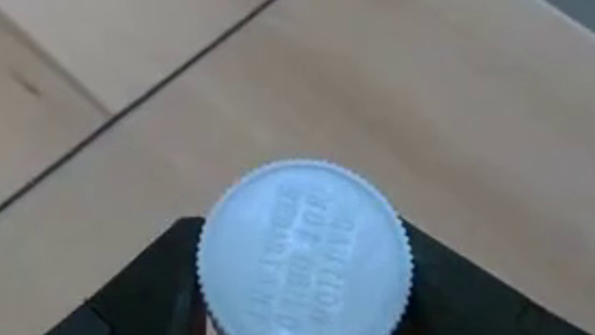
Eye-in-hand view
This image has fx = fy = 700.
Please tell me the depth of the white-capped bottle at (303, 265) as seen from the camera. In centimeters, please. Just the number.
8.5
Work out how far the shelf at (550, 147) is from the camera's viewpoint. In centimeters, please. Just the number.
17.6
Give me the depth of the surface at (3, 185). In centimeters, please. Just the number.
20.4
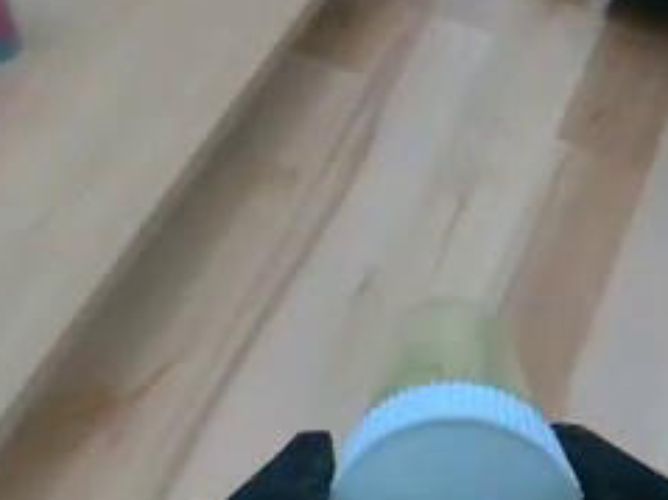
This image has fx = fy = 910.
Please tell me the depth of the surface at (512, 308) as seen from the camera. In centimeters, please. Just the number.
34.9
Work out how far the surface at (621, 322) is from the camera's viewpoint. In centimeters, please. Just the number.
34.7
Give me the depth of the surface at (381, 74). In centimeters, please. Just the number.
41.1
